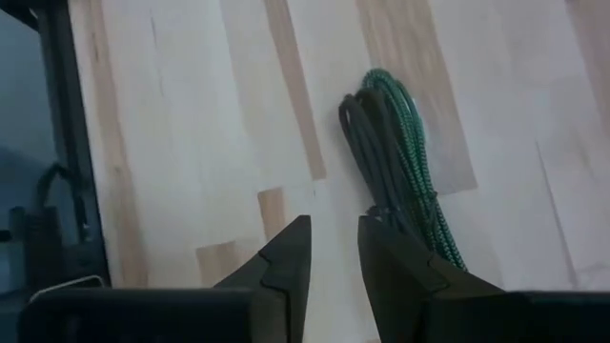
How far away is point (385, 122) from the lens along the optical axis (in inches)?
7.30

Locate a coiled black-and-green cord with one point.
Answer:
(398, 151)

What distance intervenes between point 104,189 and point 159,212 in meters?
0.040

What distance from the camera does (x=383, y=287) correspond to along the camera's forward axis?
0.082m

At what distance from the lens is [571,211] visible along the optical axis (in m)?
0.191

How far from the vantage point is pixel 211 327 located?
37 mm

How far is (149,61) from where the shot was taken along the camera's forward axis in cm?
20.6

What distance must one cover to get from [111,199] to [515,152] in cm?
25.9

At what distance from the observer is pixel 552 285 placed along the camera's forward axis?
18.7 centimetres

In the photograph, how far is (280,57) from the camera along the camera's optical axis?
0.670ft

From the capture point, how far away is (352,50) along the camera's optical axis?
204mm

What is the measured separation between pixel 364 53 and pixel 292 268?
17.3 centimetres

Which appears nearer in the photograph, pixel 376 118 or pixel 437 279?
pixel 437 279

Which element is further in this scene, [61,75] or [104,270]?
[61,75]

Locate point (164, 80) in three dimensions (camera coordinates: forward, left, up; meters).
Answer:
(0.204, 0.094, 0.062)

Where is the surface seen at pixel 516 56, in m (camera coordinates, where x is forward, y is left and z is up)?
(0.202, -0.138, 0.077)

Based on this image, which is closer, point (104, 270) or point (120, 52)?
point (104, 270)

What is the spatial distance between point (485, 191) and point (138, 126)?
22.6 cm
